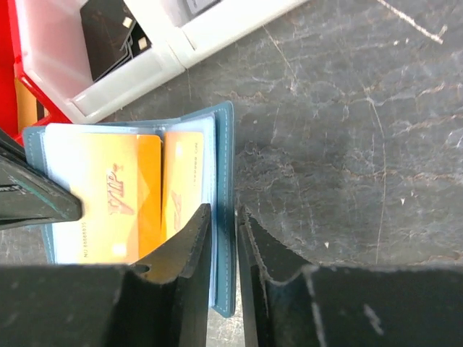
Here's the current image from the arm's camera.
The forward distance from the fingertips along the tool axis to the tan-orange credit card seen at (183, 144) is 0.04 m.
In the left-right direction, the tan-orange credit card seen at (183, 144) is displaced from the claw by 0.02 m to the left.
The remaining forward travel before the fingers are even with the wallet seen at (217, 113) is 0.03 m.
